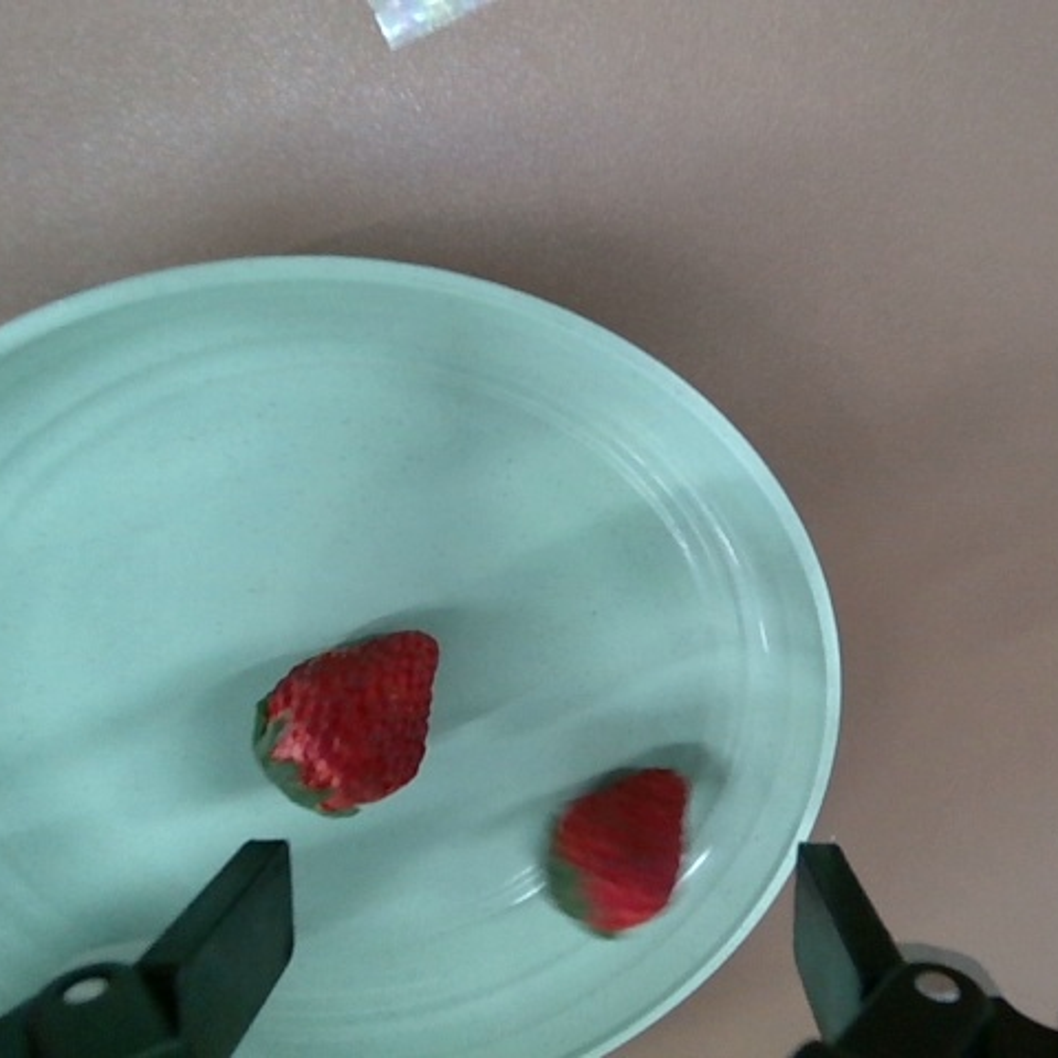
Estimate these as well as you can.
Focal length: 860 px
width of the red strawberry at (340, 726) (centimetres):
3
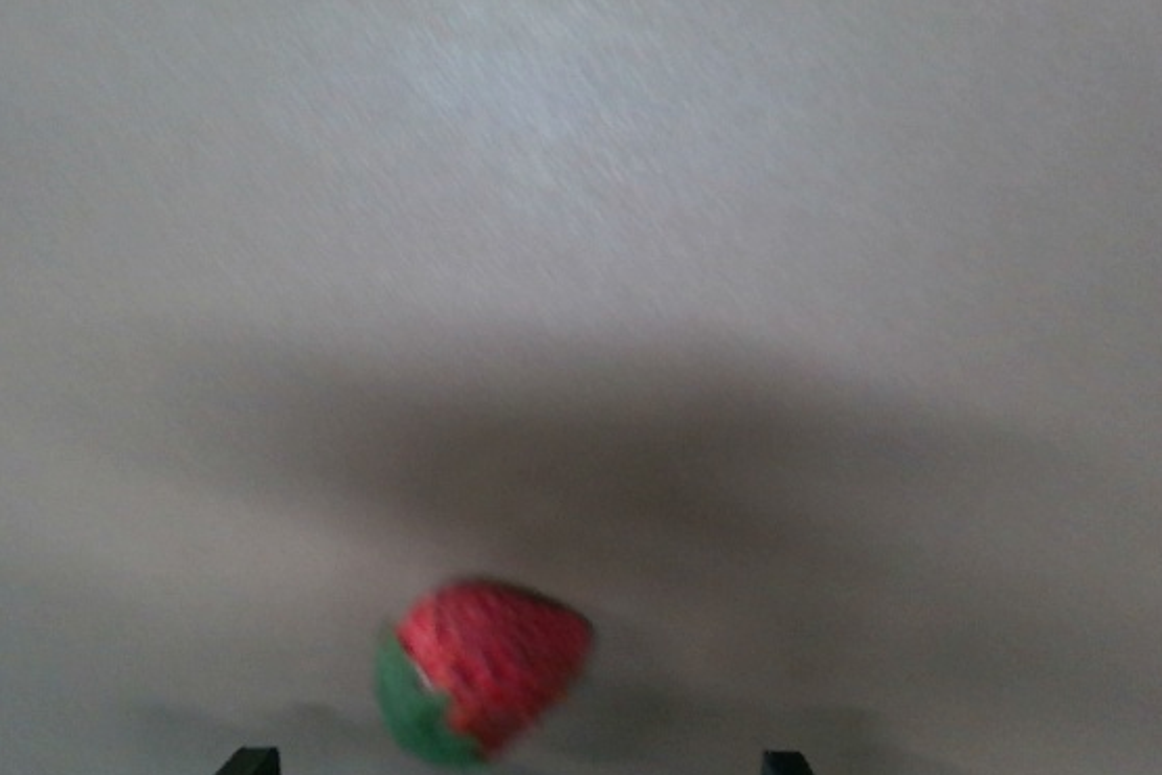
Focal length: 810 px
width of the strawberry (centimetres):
4
